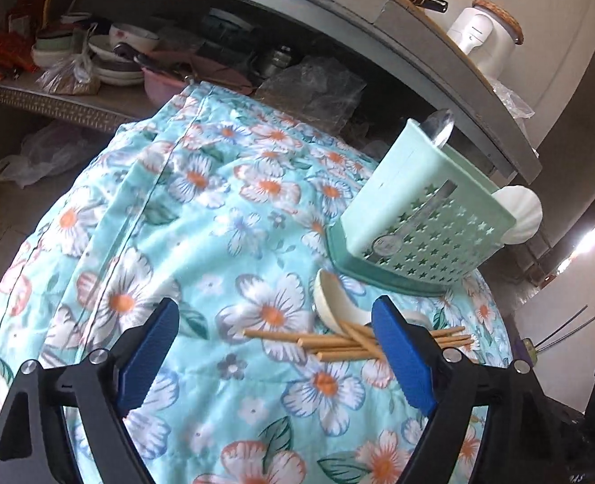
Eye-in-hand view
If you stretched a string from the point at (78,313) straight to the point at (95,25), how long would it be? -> about 75.3 cm
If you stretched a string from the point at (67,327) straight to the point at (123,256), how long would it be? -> about 6.2 cm
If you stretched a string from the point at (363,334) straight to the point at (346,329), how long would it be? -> about 1.8 cm
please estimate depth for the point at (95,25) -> about 38.5 cm
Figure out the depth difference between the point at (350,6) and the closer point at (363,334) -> about 7.3 cm
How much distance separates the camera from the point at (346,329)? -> about 19.5 cm
